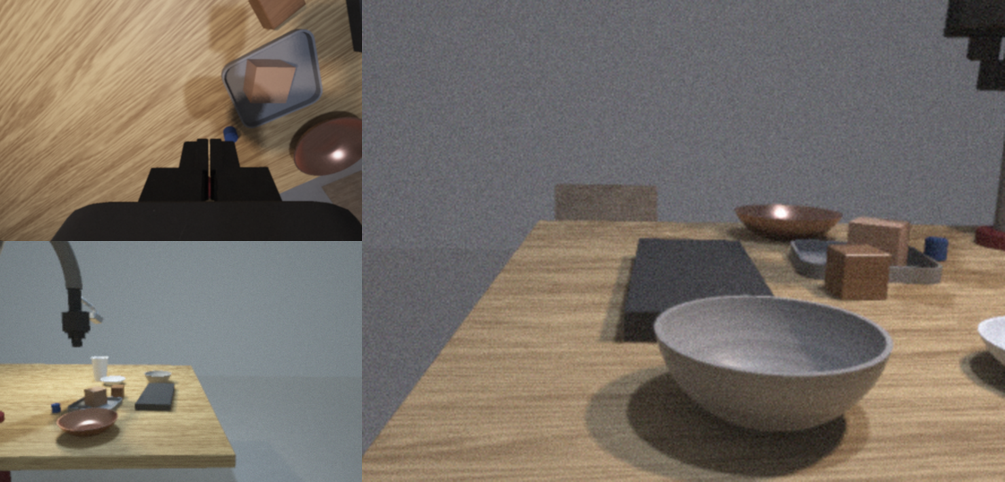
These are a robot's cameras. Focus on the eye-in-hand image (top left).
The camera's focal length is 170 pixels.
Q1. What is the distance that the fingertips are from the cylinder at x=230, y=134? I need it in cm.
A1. About 18.7 cm.

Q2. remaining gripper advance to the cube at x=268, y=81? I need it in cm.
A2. The cube at x=268, y=81 is 12.8 cm ahead.

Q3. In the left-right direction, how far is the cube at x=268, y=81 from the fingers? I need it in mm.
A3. About 76 mm to the right, I think.

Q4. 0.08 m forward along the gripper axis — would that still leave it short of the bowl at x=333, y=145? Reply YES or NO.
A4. YES

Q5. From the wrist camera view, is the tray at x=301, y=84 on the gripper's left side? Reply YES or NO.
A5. NO

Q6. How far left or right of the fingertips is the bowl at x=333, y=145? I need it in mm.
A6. About 251 mm to the right, I think.

